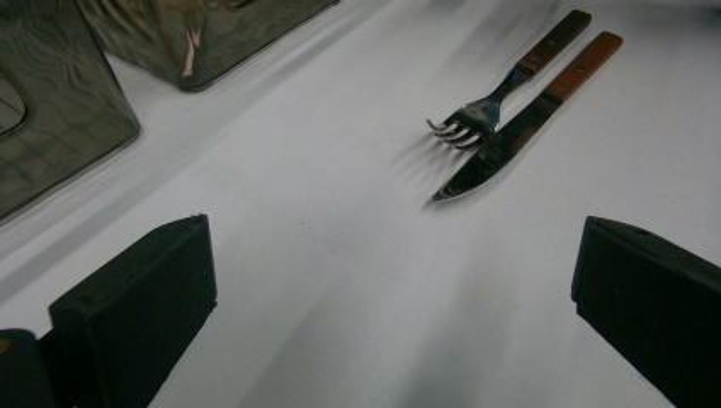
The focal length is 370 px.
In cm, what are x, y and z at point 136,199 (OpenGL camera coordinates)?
(-9.6, 0.2, -15.7)

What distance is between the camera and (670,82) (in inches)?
9.31

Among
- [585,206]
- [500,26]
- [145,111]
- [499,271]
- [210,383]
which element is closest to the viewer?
[210,383]

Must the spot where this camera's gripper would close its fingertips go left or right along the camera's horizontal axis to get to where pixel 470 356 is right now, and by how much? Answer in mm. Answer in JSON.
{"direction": "right", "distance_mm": 28}

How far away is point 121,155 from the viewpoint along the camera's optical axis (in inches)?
6.74

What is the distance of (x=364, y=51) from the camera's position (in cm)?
23.5

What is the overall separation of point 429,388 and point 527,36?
0.249 m

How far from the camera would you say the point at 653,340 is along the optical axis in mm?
63

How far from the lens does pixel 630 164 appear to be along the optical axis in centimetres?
18.9

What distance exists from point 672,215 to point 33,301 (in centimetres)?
26.5

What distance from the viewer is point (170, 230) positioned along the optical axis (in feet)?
0.256

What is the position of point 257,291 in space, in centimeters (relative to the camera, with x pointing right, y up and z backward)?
(-3.8, -3.2, -13.6)

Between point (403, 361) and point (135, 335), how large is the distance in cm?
8.8

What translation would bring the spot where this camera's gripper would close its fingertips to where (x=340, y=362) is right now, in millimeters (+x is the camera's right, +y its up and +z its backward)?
(-16, -46, -9)

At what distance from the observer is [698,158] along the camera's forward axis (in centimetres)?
19.5

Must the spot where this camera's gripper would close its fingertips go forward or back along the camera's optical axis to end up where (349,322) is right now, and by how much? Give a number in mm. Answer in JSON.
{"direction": "forward", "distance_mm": 18}

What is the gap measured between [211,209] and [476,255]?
11.2cm

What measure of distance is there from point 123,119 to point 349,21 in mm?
162

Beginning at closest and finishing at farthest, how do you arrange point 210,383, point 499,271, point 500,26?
point 210,383
point 499,271
point 500,26

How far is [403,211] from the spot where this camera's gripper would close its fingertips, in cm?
4.9

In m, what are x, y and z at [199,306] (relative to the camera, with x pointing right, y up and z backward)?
(-0.036, -0.023, -0.083)

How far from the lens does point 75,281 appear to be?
0.133m

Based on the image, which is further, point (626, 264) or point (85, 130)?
point (85, 130)

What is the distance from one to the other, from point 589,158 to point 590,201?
3.0 centimetres

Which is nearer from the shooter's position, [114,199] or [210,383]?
[210,383]

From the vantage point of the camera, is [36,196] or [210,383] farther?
[36,196]

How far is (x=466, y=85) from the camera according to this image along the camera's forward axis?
220mm
